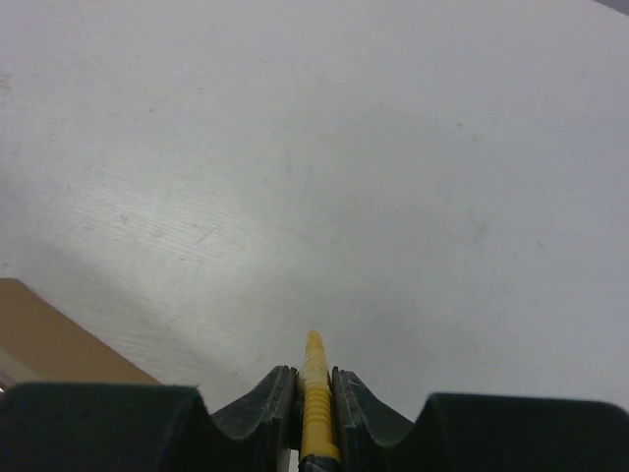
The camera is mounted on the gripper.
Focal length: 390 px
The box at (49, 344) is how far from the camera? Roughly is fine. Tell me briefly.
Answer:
Along the camera's viewing axis, the box at (49, 344) is 23 centimetres out.
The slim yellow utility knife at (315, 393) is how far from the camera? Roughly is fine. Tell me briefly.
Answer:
Along the camera's viewing axis, the slim yellow utility knife at (315, 393) is 11 centimetres out.
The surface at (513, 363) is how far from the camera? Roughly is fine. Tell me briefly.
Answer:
Along the camera's viewing axis, the surface at (513, 363) is 31 centimetres out.
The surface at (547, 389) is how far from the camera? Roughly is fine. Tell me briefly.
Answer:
Along the camera's viewing axis, the surface at (547, 389) is 31 centimetres out.
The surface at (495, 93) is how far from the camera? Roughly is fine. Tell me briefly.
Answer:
Along the camera's viewing axis, the surface at (495, 93) is 32 centimetres out.
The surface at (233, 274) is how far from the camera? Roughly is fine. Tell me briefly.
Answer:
Along the camera's viewing axis, the surface at (233, 274) is 28 centimetres out.
